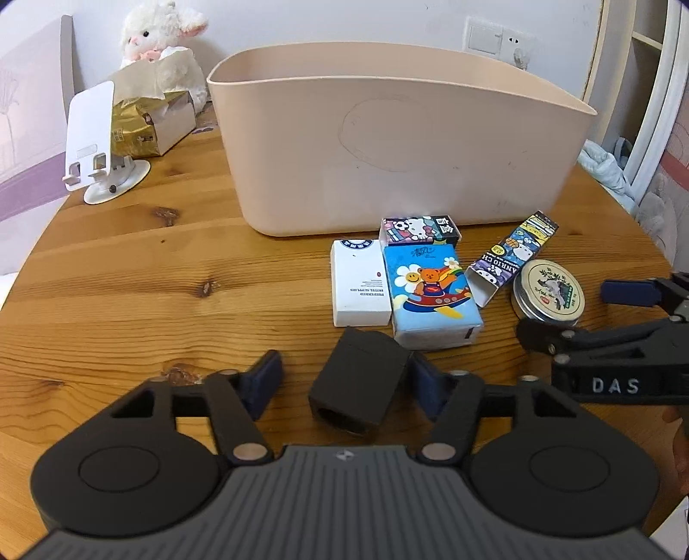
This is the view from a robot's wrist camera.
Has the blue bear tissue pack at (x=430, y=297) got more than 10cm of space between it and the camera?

Yes.

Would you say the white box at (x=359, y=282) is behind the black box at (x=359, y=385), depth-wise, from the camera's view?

Yes.

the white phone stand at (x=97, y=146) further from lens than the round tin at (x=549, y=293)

Yes.

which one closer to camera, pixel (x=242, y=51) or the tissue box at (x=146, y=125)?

Pixel (x=242, y=51).

